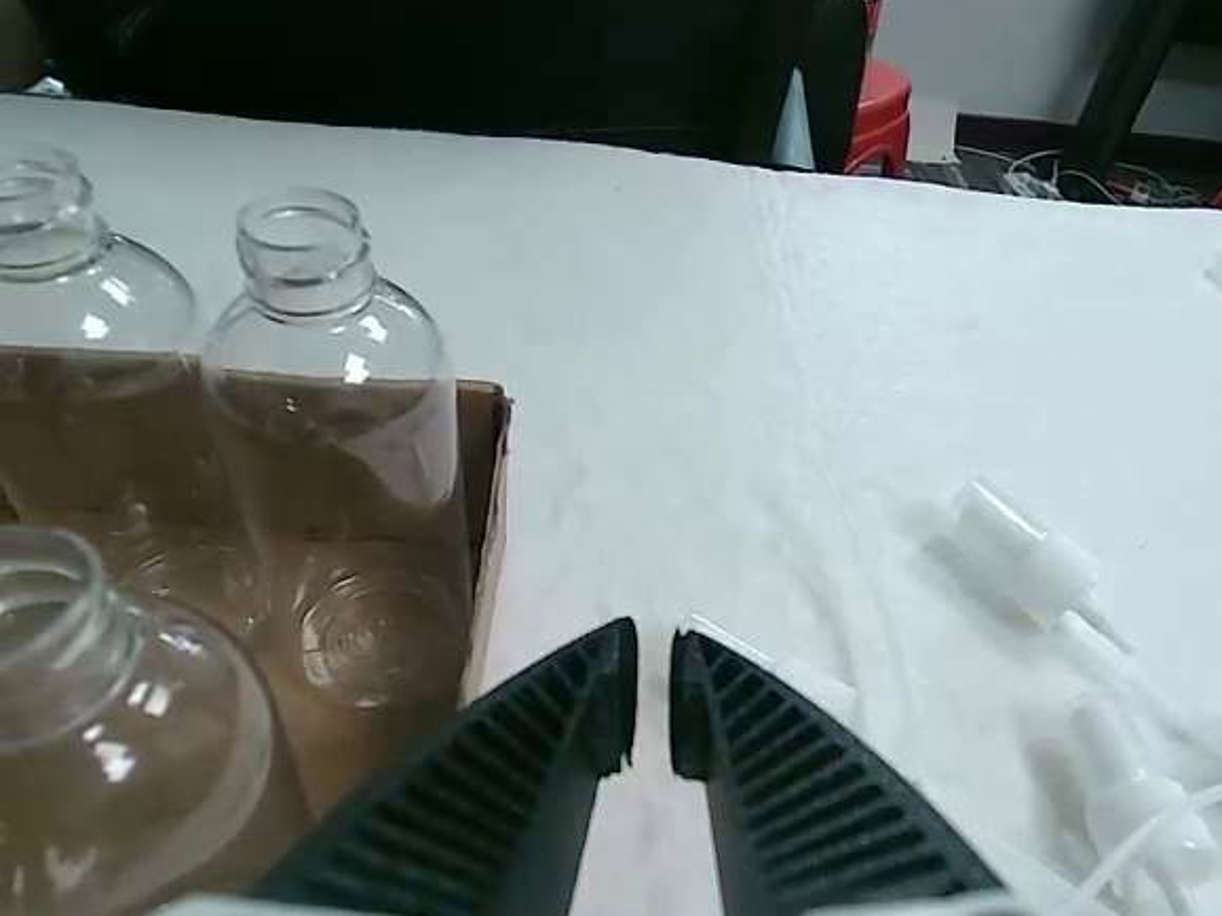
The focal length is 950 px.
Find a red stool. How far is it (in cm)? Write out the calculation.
Location: (883, 102)
Endpoints: (876, 159), (889, 65)
Size in the image = √((889 - 876)² + (159 - 65)²) = 95 px
True size ≈ 13.1 cm
Distance = focal length · true size / size in the image = 950 · 13.1 / 95 = 131.0 cm
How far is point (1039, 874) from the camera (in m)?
0.205
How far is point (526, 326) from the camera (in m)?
0.314
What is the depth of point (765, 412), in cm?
29.9
